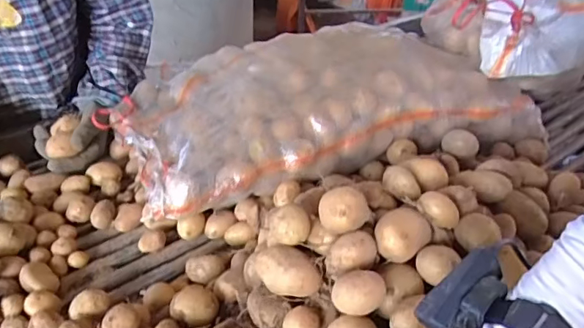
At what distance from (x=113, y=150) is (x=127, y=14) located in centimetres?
23.8

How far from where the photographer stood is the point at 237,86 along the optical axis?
0.789m

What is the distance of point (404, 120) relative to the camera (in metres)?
0.768

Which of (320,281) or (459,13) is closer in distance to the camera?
(320,281)

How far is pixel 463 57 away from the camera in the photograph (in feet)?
2.842

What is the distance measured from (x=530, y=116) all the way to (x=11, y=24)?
851 millimetres

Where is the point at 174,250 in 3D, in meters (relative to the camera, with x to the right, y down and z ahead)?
(-0.161, 0.119, 0.689)

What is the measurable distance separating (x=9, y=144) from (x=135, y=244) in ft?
1.016

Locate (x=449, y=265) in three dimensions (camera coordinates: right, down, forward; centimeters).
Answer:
(14.5, 9.4, 47.1)

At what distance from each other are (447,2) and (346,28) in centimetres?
18.7

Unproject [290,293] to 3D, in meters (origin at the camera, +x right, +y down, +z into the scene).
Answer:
(-0.002, 0.128, 0.503)

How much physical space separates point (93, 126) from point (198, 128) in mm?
178

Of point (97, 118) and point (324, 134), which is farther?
point (97, 118)

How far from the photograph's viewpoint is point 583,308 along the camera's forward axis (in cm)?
31.9

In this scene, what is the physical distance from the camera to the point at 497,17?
2.662 feet

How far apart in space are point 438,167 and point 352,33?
0.330m

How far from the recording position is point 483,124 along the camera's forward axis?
0.821 meters

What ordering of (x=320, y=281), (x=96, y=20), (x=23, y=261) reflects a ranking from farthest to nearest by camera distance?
1. (x=96, y=20)
2. (x=23, y=261)
3. (x=320, y=281)

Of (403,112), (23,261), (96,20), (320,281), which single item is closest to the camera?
(320,281)

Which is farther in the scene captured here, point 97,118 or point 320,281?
point 97,118

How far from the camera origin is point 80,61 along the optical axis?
0.874m

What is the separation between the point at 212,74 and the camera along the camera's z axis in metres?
0.847

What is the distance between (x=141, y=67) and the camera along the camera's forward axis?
0.931m
